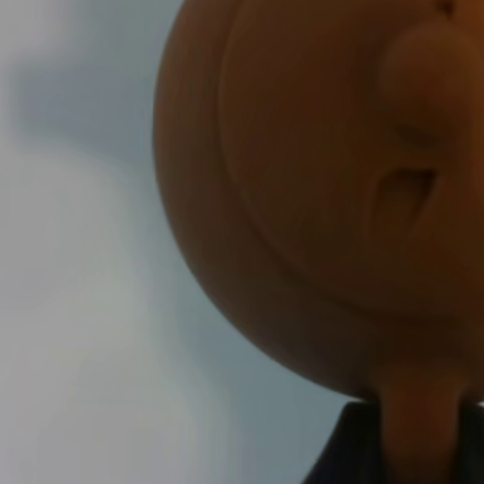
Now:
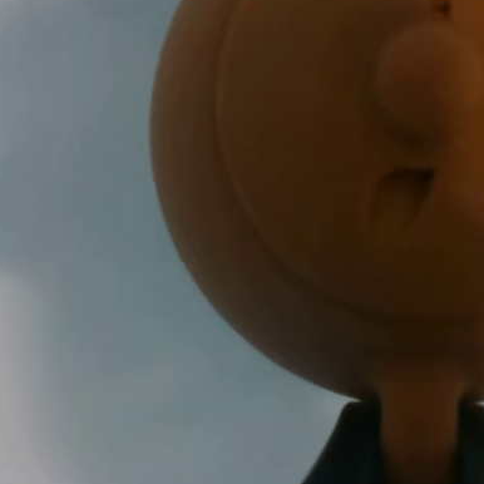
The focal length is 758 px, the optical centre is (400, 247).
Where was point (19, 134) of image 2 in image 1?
[113, 134]
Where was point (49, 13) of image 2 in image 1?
[123, 42]
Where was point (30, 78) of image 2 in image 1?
[116, 92]
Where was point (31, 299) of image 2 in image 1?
[138, 253]
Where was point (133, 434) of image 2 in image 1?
[223, 343]
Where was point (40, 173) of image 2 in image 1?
[132, 161]
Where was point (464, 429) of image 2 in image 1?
on the gripper
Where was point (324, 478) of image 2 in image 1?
on the gripper
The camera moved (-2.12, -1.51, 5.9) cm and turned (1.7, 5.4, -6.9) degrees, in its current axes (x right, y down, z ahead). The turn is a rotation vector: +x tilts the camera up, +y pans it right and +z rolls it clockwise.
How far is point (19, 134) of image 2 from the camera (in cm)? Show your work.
Same point in image 1: (113, 134)
Lens distortion: small
Without the rotation = (113, 134) rotated by (-1.7, -5.4, 6.9) degrees = (45, 114)
Disparity in x = 45 - 19 = 26 px
Pixels from centre = 45 - 400 = -355 px
Depth = (focal length · move right - pixels from centre · move ahead) / disparity = (758 · (-2.12) - (-355) · 5.9) / 26 = (-1606.96 - (-2094.5)) / 26 = 487.54 / 26 = 18.8 cm
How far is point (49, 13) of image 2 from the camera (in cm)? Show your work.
Same point in image 1: (123, 42)
Lens distortion: small
Without the rotation = (123, 42) rotated by (-1.7, -5.4, 6.9) degrees = (68, 22)
Disparity in x = 68 - 49 = 19 px
Pixels from centre = 68 - 400 = -332 px
Depth = (focal length · move right - pixels from centre · move ahead) / disparity = (758 · (-2.12) - (-332) · 5.9) / 19 = (-1606.96 - (-1958.8)) / 19 = 351.84 / 19 = 18.5 cm
